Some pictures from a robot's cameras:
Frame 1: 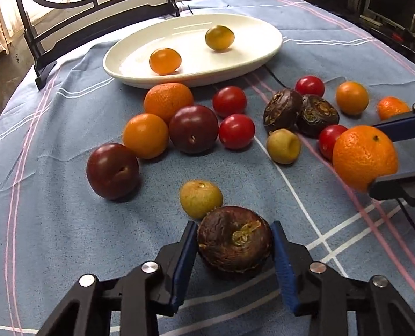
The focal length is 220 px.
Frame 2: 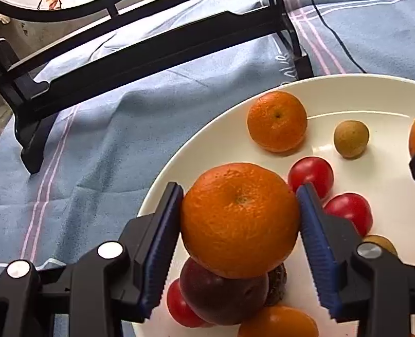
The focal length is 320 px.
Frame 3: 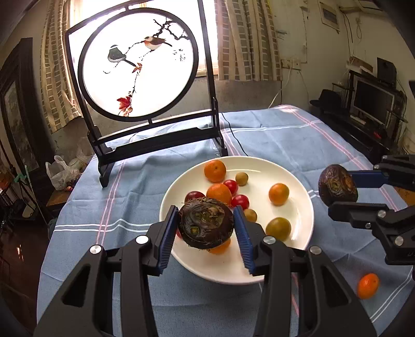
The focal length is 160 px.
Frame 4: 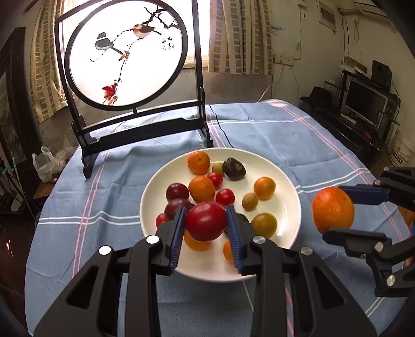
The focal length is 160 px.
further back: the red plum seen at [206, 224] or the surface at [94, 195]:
The surface at [94, 195].
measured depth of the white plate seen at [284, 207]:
238 mm.
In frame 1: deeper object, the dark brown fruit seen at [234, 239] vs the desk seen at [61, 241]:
The desk.
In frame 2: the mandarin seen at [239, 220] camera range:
102 mm.
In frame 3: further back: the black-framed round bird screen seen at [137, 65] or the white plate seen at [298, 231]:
The black-framed round bird screen.
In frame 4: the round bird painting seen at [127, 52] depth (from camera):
251 mm.
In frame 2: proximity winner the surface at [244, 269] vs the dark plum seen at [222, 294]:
The surface at [244, 269].
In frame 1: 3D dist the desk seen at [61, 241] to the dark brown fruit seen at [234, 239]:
136 mm.
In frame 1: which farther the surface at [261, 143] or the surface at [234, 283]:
The surface at [261, 143].
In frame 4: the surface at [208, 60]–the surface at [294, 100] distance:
803 mm.
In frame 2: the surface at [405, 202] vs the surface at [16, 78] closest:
The surface at [405, 202].
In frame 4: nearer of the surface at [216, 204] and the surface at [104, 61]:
The surface at [216, 204].
